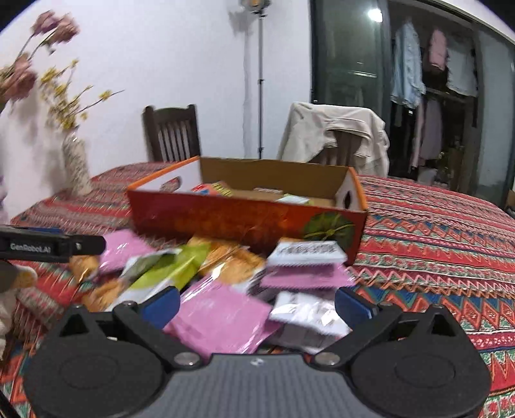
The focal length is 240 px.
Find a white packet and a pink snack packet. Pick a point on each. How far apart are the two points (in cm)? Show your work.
White packet: pixel (301, 253), depth ≈ 19.7 cm
Pink snack packet: pixel (326, 276), depth ≈ 19.0 cm
Difference across the image ≈ 2.8 cm
Depth difference = 19.7 − 19.0 = 0.7 cm
Total distance = √(difference across the image² + depth difference²) = √(2.8² + 0.7²) = 2.9 cm
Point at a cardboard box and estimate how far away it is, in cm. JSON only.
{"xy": [249, 216], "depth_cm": 27.3}
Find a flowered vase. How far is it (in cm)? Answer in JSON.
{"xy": [74, 147], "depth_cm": 45.2}
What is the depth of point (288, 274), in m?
0.20
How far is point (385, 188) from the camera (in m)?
0.55
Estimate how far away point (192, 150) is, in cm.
120.4
